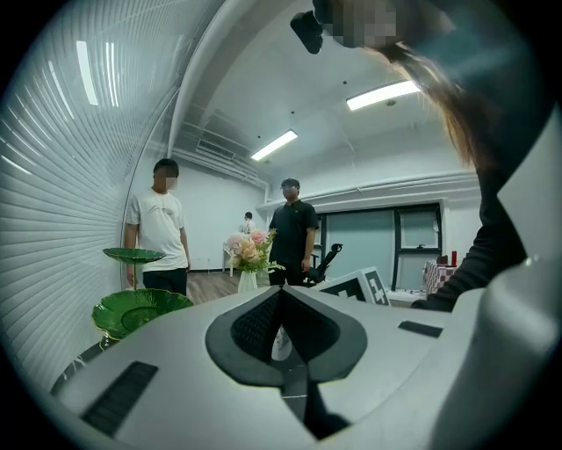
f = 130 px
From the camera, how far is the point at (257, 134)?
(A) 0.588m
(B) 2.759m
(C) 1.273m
B
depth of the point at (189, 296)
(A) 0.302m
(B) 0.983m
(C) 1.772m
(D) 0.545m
C
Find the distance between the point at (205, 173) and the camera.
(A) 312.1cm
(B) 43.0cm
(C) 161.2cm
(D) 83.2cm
A
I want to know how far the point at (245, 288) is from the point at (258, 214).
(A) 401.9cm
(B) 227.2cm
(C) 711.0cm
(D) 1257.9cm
A
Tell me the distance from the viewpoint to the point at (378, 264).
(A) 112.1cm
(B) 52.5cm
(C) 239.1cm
C
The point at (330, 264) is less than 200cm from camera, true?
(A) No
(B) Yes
A
